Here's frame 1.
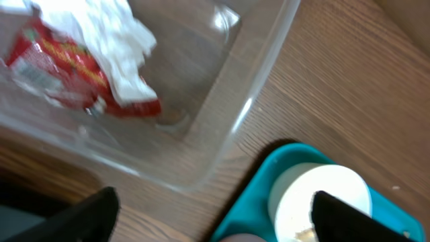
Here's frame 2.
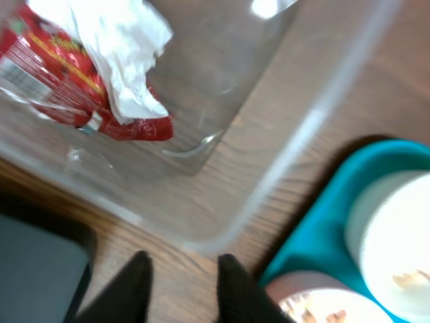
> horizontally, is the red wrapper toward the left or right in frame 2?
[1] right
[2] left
2
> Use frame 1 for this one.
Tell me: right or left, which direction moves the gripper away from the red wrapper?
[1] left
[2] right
2
